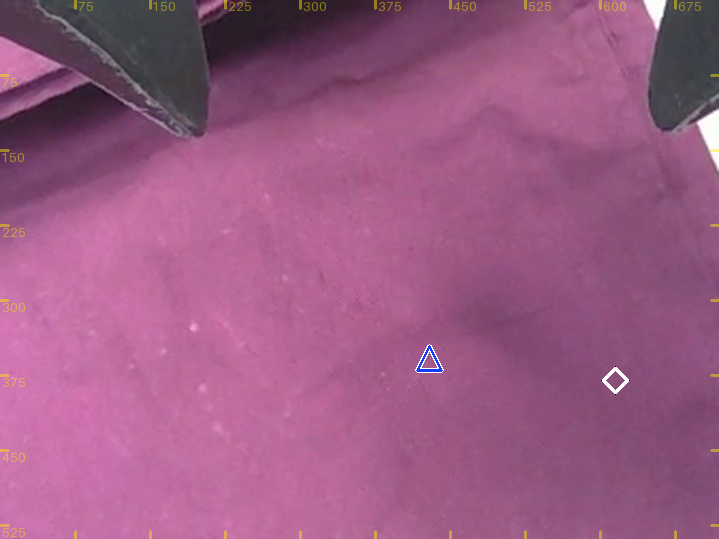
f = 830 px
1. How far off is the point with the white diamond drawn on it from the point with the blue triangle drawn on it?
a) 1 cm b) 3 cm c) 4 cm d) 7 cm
c)
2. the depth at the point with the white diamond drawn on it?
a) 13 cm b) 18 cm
b)
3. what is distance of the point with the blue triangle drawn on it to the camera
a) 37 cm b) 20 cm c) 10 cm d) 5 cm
b)
